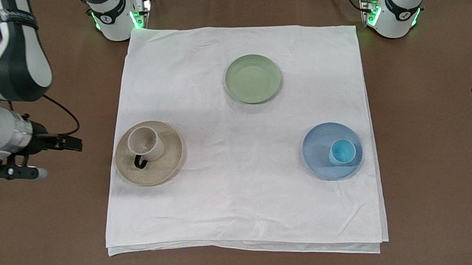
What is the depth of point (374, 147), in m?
1.118
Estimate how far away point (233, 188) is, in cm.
107.1
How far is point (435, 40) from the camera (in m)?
1.271
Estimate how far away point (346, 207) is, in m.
1.042
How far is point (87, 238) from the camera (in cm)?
103.7
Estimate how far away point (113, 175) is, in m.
1.089
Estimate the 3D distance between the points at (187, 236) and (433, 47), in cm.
111.4
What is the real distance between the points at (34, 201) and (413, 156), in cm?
124.8
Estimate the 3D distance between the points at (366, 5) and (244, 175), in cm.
83.2
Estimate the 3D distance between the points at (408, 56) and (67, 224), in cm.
131.7
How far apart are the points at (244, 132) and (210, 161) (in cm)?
15.3
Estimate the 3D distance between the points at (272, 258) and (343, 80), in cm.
66.4
